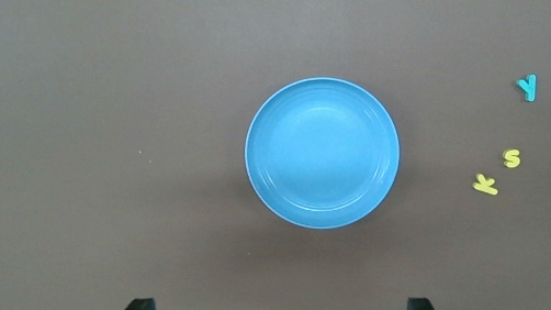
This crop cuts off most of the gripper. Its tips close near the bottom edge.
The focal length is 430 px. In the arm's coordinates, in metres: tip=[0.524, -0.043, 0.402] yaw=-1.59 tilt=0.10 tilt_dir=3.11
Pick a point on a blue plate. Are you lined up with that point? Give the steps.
Blue plate: pixel (323, 154)
Going straight down, the gripper lands at: (302, 137)
Offset right in the picture ≈ 0.027 m
Offset up in the picture ≈ -0.023 m
Picture right, in the arm's axes = (cos(yaw), sin(yaw)) = (cos(-1.59), sin(-1.59)) = (-0.019, -1.000)
Picture up, in the arm's axes = (-sin(yaw), cos(yaw)) = (1.000, -0.019)
Move = offset right × picture right + offset up × picture up = 0.027 × (-0.019, -1.000) + (-0.023) × (1.000, -0.019) = (-0.024, -0.027) m
Target = tip + move = (0.524, -0.043) + (-0.024, -0.027) = (0.500, -0.070) m
Distance to move = √((-0.024)² + (-0.027)²) = 0.036 m
Lined up (within 0.02 m)? 0.036 ≥ 0.02, so no
